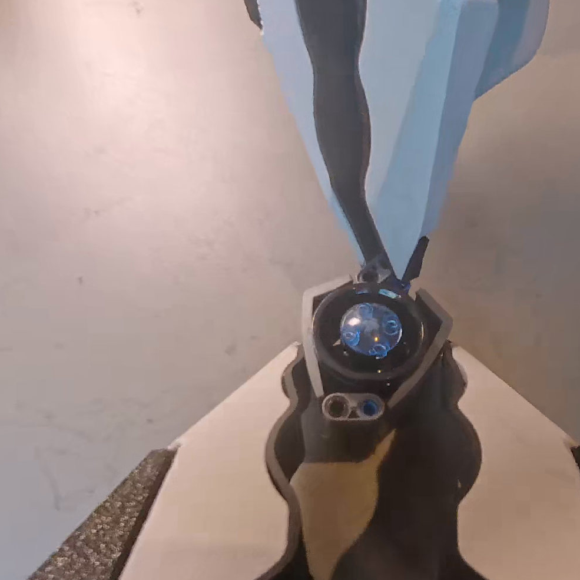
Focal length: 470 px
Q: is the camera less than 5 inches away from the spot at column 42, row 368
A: No.
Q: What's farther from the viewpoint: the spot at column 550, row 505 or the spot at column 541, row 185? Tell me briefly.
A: It would be the spot at column 541, row 185.
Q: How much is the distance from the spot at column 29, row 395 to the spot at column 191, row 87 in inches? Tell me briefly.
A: I'd say 4.9 inches.
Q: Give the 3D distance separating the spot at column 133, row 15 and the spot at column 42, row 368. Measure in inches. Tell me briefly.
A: The distance is about 5.6 inches.
